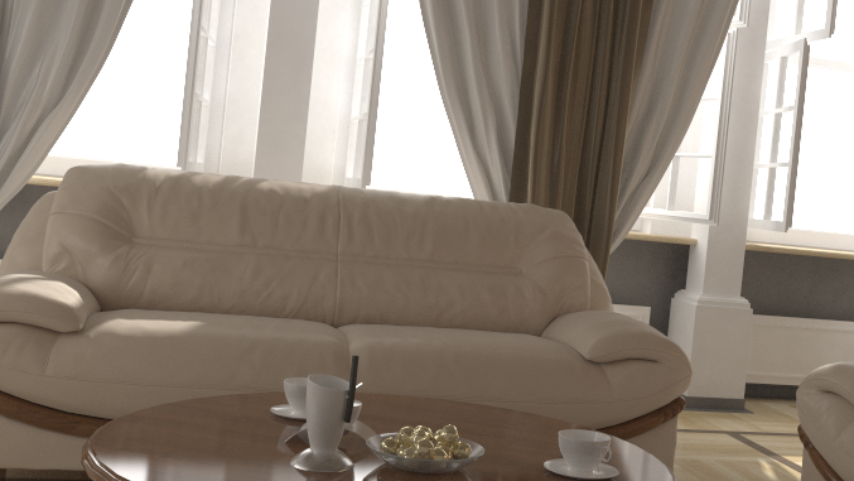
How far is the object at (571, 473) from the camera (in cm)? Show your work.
Edge pixels: (544, 466), (619, 474)
Real size ≈ 14.9 cm
Apparent size = √((619 − 544)² + (474 − 466)²) = 75 px
Focal length ≈ 1120 px
Depth = focal length × real size ÷ apparent size = 1120 × 14.9 ÷ 75 = 222.5 cm
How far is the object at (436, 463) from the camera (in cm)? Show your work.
Edge pixels: (366, 443), (482, 455)
Real size ≈ 22.4 cm
Apparent size = √((482 − 366)² + (455 − 443)²) = 117 px
Depth = focal length × real size ÷ apparent size = 1120 × 22.4 ÷ 117 = 214.4 cm
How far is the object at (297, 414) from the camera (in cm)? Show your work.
Edge pixels: (276, 415), (362, 402)
Real size ≈ 17.6 cm
Apparent size = √((362 − 276)² + (415 − 402)²) = 87 px
Depth = focal length × real size ÷ apparent size = 1120 × 17.6 ÷ 87 = 226.6 cm
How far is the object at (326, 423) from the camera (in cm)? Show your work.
Edge pixels: (337, 376), (318, 473)
Real size ≈ 18.3 cm
Apparent size = √((337 − 318)² + (473 − 376)²) = 99 px
Depth = focal length × real size ÷ apparent size = 1120 × 18.3 ÷ 99 = 207.0 cm
